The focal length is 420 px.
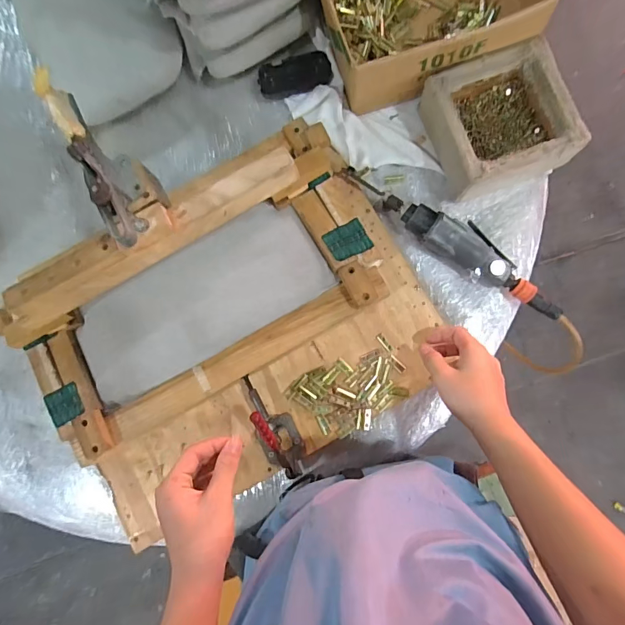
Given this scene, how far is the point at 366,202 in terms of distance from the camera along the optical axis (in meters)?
0.627

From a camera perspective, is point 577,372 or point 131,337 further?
point 577,372

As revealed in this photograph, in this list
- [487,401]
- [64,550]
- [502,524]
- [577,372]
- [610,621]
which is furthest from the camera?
[64,550]

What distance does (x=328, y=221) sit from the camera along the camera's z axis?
0.577 meters

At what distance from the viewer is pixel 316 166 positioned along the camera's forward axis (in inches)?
22.29

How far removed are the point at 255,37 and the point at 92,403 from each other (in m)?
0.576

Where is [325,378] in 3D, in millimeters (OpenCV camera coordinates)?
(18, 94, 591)

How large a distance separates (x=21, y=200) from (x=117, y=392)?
37.2 cm

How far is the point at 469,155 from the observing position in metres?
0.559

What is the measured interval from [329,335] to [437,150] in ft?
1.052

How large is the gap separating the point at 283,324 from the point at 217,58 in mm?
411

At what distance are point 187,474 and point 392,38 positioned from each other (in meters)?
0.687

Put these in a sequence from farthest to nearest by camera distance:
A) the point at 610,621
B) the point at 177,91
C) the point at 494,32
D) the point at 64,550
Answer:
the point at 64,550
the point at 177,91
the point at 494,32
the point at 610,621

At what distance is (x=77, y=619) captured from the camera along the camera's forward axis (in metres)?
1.411

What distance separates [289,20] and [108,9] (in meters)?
0.255

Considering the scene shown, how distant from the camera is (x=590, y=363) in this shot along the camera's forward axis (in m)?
1.235

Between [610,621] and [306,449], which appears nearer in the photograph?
[610,621]

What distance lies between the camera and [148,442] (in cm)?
60.5

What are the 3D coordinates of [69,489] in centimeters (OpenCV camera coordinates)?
(-37.4, 27.2, 64.0)

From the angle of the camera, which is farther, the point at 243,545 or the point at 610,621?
the point at 243,545

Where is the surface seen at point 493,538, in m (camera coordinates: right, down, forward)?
(0.159, 0.199, 0.366)

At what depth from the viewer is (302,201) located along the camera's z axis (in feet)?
1.932

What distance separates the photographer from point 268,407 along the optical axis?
1.946ft
